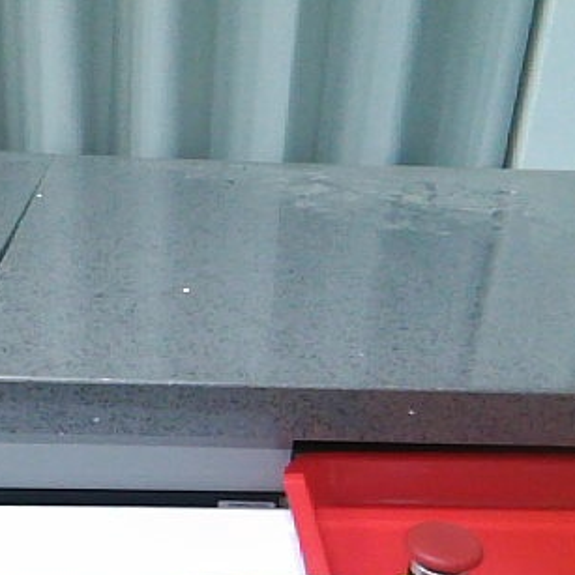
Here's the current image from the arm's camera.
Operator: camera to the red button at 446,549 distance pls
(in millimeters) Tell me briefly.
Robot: From the viewpoint of this photo, the red button at 446,549 is 451 mm away.
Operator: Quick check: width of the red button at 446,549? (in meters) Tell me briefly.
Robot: To fit around the red button at 446,549, the fingers should spread 0.035 m.
